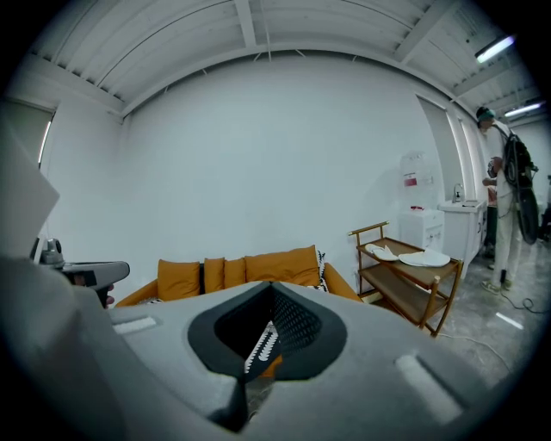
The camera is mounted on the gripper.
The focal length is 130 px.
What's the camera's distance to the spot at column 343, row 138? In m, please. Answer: 0.912 m.
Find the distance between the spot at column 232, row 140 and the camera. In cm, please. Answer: 94.9 cm.
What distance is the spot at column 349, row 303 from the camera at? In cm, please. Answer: 6.6 cm.
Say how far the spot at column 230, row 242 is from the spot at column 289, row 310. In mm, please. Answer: 1001 mm.
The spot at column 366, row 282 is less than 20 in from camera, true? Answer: No.
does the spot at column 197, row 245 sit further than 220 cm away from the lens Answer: No.
